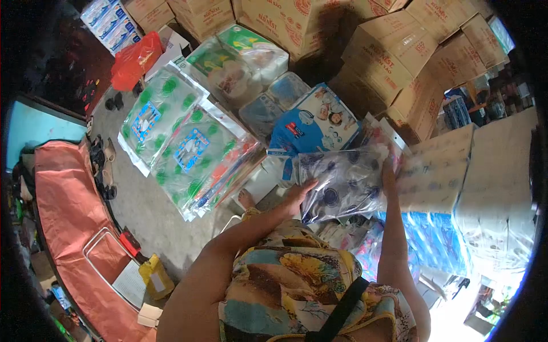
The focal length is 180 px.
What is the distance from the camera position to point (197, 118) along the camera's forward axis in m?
0.500

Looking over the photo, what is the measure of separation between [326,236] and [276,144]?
33.25 inches

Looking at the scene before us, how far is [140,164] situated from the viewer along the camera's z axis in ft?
1.489

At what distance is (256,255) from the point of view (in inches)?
10.05

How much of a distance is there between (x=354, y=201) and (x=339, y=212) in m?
0.058

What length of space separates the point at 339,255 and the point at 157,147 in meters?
0.560

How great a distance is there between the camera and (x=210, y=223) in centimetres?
121.2

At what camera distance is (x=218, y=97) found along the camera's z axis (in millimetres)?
770

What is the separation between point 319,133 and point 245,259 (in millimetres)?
434

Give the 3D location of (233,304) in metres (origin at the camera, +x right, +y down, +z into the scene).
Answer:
(-0.047, 0.150, 0.148)

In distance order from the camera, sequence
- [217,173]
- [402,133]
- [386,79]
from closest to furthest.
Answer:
1. [217,173]
2. [386,79]
3. [402,133]

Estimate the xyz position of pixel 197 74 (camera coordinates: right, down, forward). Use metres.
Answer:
(-0.439, -0.526, 0.795)

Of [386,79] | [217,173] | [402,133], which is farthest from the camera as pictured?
[402,133]

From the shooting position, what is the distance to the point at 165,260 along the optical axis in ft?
3.831

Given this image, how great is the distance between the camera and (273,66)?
786mm

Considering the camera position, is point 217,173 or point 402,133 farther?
point 402,133

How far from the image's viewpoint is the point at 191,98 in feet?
1.477

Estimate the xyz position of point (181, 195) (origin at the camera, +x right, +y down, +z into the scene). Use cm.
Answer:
(-27.7, 7.6, 45.5)

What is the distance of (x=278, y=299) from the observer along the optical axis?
0.520 feet

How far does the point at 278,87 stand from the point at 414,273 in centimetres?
113.1

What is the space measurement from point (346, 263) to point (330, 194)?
0.279 metres

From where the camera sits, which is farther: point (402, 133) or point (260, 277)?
point (402, 133)
